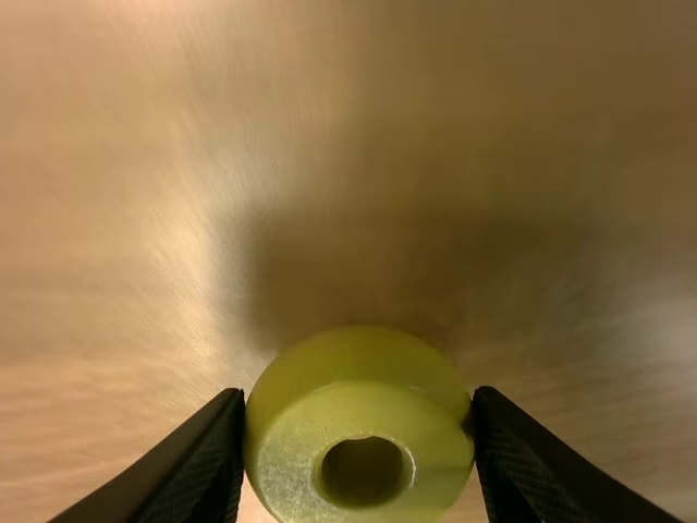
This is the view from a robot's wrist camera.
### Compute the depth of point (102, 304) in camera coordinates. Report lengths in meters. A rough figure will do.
approx. 0.10 m

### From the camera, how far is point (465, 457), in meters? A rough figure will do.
approx. 0.08 m

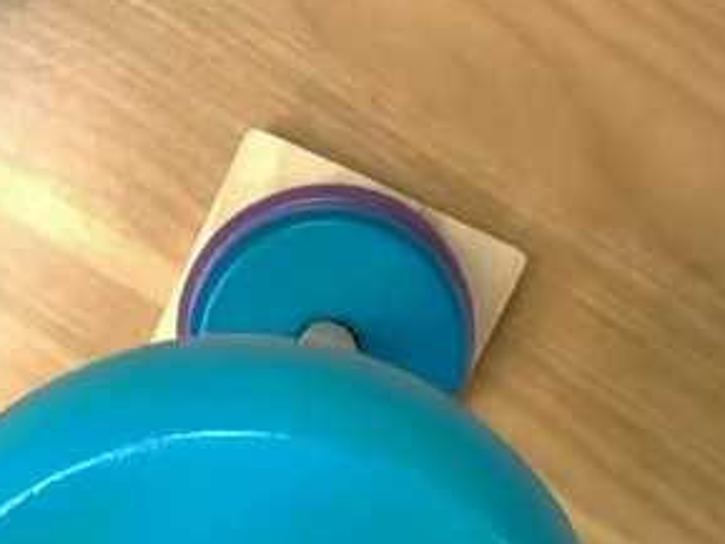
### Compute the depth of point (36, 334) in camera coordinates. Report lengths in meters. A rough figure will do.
approx. 0.28 m

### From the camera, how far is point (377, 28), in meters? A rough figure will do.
approx. 0.28 m

